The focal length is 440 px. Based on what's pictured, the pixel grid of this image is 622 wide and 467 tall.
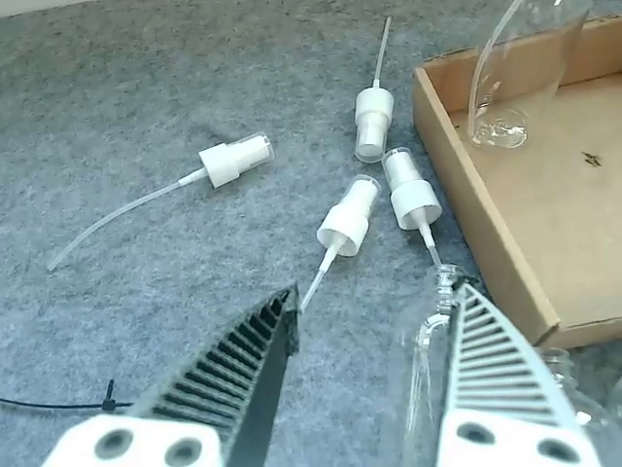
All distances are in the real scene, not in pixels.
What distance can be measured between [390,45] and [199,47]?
0.14 m

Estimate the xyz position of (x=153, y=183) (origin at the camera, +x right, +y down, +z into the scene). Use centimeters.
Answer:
(-9.8, -3.1, 27.6)

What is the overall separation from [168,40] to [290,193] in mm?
188

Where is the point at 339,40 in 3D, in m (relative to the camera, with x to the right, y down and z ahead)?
(0.022, -0.140, 0.322)

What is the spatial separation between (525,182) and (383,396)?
0.450 feet

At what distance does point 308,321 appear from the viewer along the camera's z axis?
215 mm

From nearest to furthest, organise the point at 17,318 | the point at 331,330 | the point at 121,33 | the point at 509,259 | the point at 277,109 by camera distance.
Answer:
the point at 509,259
the point at 331,330
the point at 17,318
the point at 277,109
the point at 121,33

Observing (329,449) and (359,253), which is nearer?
(329,449)

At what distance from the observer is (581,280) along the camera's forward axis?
0.21 metres

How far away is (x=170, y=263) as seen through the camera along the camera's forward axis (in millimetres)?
243

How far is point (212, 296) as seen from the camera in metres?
0.23

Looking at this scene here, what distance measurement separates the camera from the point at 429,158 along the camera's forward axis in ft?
0.83

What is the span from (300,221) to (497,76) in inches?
4.91

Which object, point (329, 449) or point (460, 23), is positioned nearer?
point (329, 449)

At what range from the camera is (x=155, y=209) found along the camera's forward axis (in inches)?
10.41

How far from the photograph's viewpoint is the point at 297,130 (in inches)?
11.08

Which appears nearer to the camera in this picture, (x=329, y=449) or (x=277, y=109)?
(x=329, y=449)

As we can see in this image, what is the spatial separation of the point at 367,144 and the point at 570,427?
0.19 meters

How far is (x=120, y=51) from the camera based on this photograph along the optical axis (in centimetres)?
35.0

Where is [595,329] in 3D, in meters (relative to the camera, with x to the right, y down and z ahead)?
(0.107, 0.036, 0.166)

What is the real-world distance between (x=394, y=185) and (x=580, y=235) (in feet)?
0.31

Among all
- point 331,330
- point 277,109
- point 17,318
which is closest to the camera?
point 331,330

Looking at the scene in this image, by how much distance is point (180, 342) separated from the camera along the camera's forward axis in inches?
8.61
